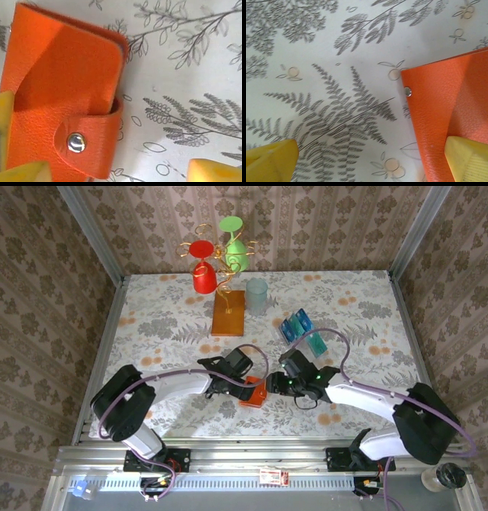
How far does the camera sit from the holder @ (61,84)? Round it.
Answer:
0.15m or so.
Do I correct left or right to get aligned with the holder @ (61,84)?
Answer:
Left, as far as I can tell.
